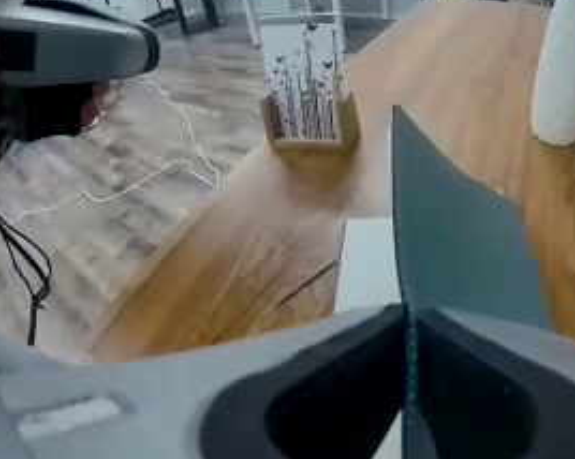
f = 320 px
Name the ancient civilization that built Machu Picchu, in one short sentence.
Machu Picchu was built by the Inca.

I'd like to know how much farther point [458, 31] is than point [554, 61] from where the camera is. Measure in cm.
Approximately 28.8 cm.

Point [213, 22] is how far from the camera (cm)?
Approximately 362.4 cm.

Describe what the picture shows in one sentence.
A gripper holds a dark teal panel upright over a wooden table, with a wooden holder containing white sheets printed with black plants and butterflies beyond it and a white cord on the floor.

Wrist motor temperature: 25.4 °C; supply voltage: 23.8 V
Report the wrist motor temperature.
25.4 °C

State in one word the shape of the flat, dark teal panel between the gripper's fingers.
Rectangular

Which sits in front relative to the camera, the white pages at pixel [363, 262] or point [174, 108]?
The white pages at pixel [363, 262].

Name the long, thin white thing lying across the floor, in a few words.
A white cable

